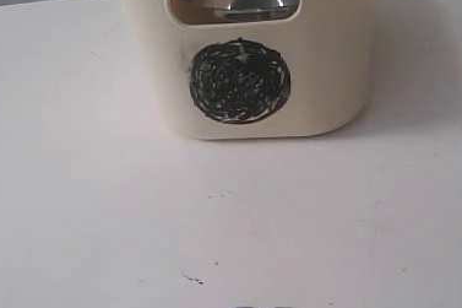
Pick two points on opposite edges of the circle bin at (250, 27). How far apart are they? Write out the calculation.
Physical span ≈ 15.3 cm
Edges: (132, 31), (370, 31)
Apparent span = 370 − 132 = 238 px
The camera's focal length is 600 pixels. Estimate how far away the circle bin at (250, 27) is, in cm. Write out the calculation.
Distance = focal length × physical span / apparent span = 600 × 15.3 / 238 = 38.6 cm
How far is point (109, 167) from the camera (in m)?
0.427
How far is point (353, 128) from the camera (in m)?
0.430
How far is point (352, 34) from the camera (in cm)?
37.9
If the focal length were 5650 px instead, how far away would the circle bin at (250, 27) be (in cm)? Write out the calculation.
Distance = focal length × physical span / apparent span = 5650 × 15.3 / 238 = 363.2 cm
